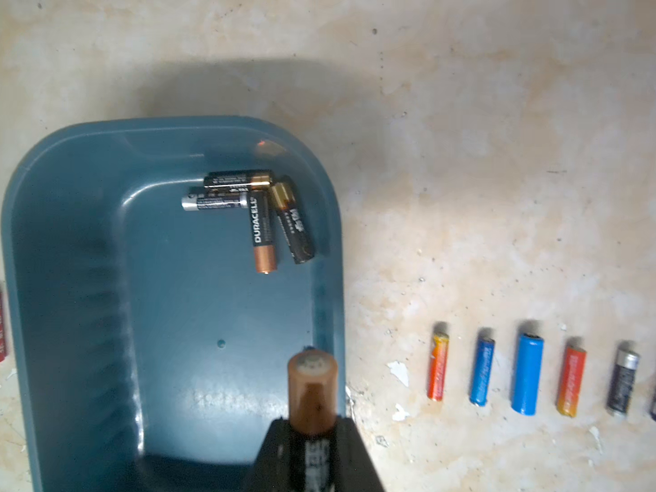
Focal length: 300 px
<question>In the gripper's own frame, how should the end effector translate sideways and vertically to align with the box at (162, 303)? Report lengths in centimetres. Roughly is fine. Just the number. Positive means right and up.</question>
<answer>(-10, -3)</answer>
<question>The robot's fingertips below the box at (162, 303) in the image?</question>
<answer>yes</answer>
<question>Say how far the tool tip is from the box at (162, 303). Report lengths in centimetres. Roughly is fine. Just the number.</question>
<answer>15</answer>
